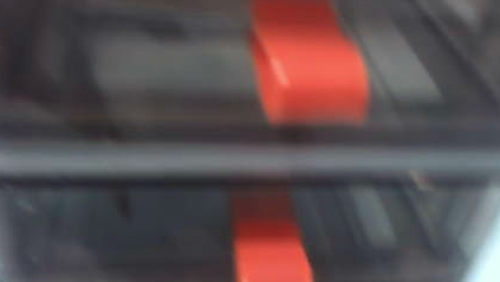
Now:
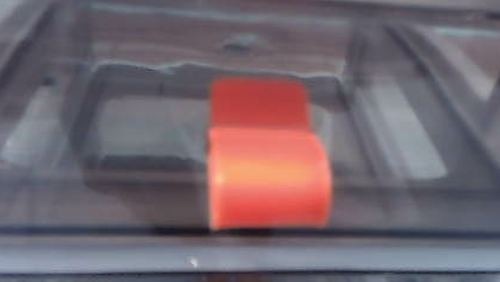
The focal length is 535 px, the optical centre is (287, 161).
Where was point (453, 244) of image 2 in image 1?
[447, 146]
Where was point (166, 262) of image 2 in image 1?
[206, 157]
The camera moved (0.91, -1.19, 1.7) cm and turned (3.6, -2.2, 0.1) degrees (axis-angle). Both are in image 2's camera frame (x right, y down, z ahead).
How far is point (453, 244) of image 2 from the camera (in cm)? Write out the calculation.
Match in image 1: (447, 146)
Lens distortion: small
With the camera's turn undone = (447, 146) rotated by (-3.6, 2.2, -0.1) degrees = (470, 179)
Disparity in y = 179 - 244 = -65 px
Pixels from centre = 179 - 161 = 18 px
Depth = (focal length * move down - pixels from centre * move ahead) / disparity = (535 * (-1.19) - 18 * 1.7) / (-65) = (-636.65 - 30.6) / (-65) = -667.25 / (-65) = 10.3 cm
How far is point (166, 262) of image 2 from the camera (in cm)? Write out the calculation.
Match in image 1: (206, 157)
Lens distortion: small
With the camera's turn undone = (206, 157) rotated by (-3.6, 2.2, -0.1) degrees = (227, 191)
Disparity in y = 191 - 262 = -71 px
Pixels from centre = 191 - 161 = 30 px
Depth = (focal length * move down - pixels from centre * move ahead) / disparity = (535 * (-1.19) - 30 * 1.7) / (-71) = (-636.65 - 51) / (-71) = -687.65 / (-71) = 9.7 cm
